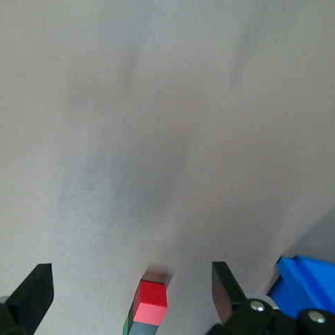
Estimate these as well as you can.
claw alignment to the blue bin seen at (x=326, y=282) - 0.210 m right, 0.084 m down
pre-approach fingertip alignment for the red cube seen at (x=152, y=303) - 0.015 m right, 0.124 m down
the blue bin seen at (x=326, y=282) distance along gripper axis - 0.126 m
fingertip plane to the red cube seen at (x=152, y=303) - 0.152 m
